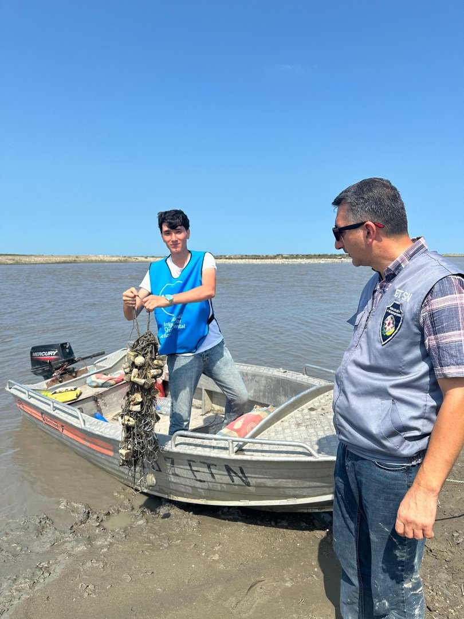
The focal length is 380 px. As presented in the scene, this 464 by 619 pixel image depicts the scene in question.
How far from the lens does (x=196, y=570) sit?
129 inches

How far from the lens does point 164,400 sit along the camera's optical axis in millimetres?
6055

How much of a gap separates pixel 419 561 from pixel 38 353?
22.0 feet

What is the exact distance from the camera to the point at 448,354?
1.40 meters

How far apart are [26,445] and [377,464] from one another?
19.1ft

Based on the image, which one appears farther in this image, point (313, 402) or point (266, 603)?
point (313, 402)

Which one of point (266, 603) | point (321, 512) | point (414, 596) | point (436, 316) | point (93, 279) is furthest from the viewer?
point (93, 279)

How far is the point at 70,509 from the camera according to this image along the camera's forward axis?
4348 mm

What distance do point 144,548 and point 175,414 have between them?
125 cm

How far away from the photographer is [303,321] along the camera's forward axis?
48.3ft

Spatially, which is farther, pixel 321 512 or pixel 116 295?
pixel 116 295

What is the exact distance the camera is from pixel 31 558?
357 centimetres

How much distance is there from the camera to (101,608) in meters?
2.98

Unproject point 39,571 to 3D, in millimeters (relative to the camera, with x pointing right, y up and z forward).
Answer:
(-1708, -2322, 3383)

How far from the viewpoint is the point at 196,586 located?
3094 millimetres

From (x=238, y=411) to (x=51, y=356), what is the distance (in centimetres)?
410

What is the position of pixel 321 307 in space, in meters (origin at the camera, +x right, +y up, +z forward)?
(4.25, 0.10, 18.11)

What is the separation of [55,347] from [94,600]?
15.0ft

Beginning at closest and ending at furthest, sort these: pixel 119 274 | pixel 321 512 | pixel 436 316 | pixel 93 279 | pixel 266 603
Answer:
1. pixel 436 316
2. pixel 266 603
3. pixel 321 512
4. pixel 93 279
5. pixel 119 274

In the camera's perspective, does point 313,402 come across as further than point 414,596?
Yes

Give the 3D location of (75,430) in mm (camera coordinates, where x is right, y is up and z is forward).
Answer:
(-1907, -1473, 4664)

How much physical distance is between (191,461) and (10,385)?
3925 mm

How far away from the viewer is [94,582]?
324 cm
